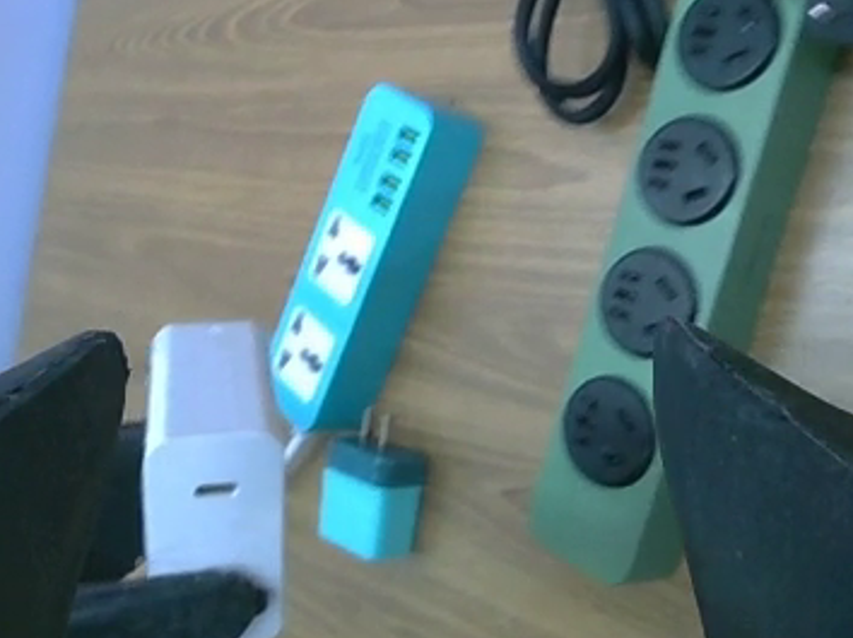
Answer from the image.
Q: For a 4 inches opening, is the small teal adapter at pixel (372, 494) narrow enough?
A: yes
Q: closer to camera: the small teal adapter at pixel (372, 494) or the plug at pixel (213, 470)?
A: Of the small teal adapter at pixel (372, 494) and the plug at pixel (213, 470), the camera is closer to the plug.
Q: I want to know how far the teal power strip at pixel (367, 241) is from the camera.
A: The teal power strip at pixel (367, 241) appears at a camera distance of 16 inches.
